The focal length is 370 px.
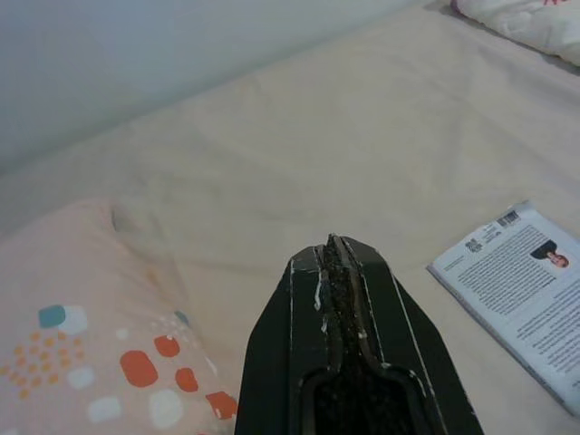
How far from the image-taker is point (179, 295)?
1.480ft

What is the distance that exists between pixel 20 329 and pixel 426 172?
459 mm

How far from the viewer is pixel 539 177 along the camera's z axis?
440 mm

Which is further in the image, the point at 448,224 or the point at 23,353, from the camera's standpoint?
the point at 448,224

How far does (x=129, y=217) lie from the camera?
54.8cm

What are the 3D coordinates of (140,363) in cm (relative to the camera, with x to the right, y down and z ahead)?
(-12.1, 11.3, 28.8)

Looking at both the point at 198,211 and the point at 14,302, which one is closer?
the point at 14,302

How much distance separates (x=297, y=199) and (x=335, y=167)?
74 mm

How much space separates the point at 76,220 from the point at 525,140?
1.865 ft

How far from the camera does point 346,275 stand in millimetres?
78

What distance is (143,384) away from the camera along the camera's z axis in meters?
0.276

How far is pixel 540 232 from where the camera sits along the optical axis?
0.392 meters

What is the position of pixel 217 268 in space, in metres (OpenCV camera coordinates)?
(-0.098, 0.062, 0.464)

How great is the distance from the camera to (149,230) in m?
0.525

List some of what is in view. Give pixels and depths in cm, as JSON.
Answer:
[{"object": "booklet", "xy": [521, 289], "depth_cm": 36.5}]

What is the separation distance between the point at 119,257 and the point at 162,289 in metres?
0.079

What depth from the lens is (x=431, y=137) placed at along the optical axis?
20.42 inches

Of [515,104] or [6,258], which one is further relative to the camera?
[515,104]
